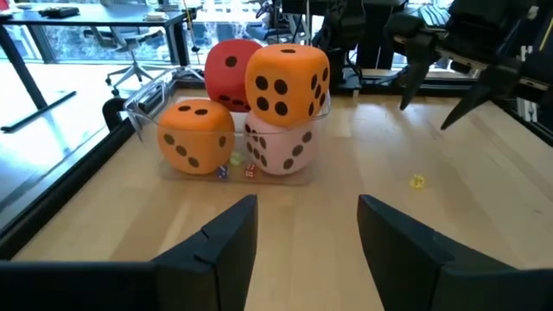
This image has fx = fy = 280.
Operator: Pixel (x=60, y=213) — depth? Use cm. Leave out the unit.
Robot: 32.5
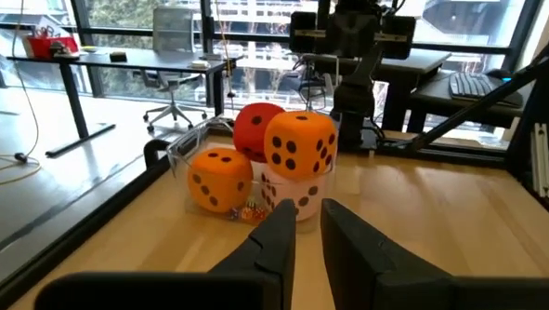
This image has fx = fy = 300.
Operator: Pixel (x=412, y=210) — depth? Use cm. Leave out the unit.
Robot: 50.8
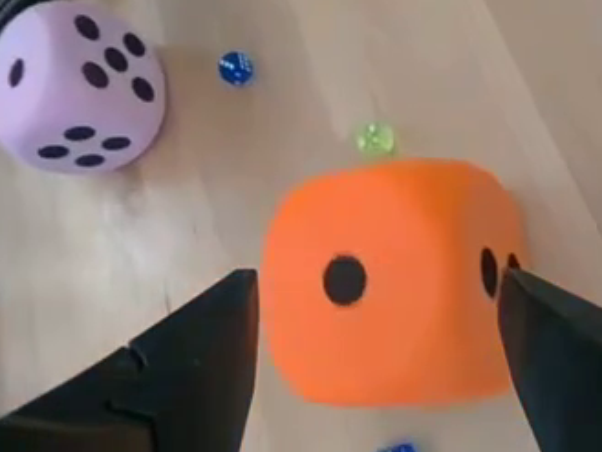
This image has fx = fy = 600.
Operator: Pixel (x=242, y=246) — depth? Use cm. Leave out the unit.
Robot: 33.3
